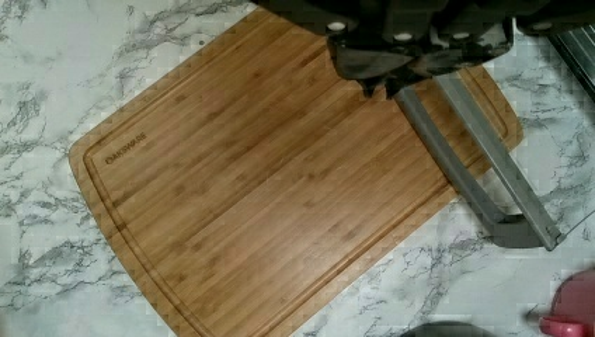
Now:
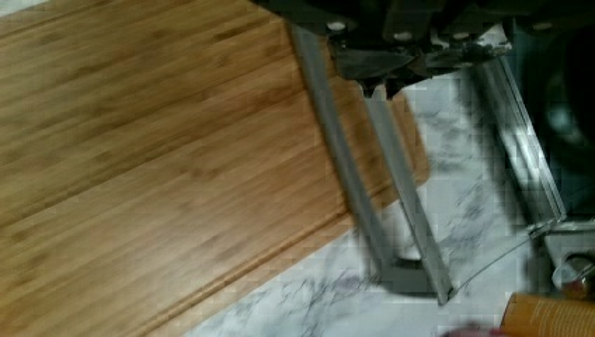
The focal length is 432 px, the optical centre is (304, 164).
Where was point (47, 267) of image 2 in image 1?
[220, 266]
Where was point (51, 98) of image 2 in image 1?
[195, 142]
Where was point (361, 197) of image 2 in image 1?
[457, 169]
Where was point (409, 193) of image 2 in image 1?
[501, 159]
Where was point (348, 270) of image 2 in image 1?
[461, 233]
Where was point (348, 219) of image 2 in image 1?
[450, 190]
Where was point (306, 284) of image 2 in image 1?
[424, 251]
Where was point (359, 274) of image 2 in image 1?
[473, 235]
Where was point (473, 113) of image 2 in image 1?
[558, 66]
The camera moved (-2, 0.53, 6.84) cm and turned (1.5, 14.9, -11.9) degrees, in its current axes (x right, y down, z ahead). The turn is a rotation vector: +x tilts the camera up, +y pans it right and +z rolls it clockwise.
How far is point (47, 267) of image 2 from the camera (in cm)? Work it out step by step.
Same point in image 1: (220, 266)
Lens distortion: small
With the camera's turn undone = (220, 266) rotated by (-1.5, -14.9, 11.9) degrees = (70, 255)
Shift in x = 70 - 47 = 23 px
Pixels from centre = 70 - 304 = -234 px
Depth = (focal length * move right - pixels from centre * move ahead) / shift = (432 * (-2) - (-234) * 6.84) / 23 = (-864 - (-1600.56)) / 23 = 736.56 / 23 = 32.0 cm
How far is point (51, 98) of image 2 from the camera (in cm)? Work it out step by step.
Same point in image 1: (195, 142)
Lens distortion: small
With the camera's turn undone = (195, 142) rotated by (-1.5, -14.9, 11.9) degrees = (72, 115)
Shift in x = 72 - 51 = 21 px
Pixels from centre = 72 - 304 = -232 px
Depth = (focal length * move right - pixels from centre * move ahead) / shift = (432 * (-2) - (-232) * 6.84) / 21 = (-864 - (-1586.88)) / 21 = 722.88 / 21 = 34.4 cm
